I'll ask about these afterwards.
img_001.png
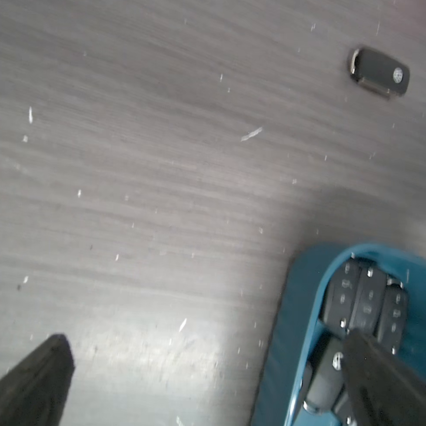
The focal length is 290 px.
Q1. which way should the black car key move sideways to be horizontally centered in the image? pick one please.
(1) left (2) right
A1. (1)

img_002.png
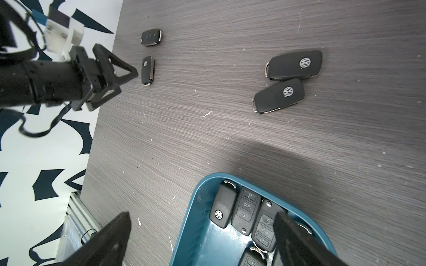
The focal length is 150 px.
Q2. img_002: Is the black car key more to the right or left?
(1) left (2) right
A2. (2)

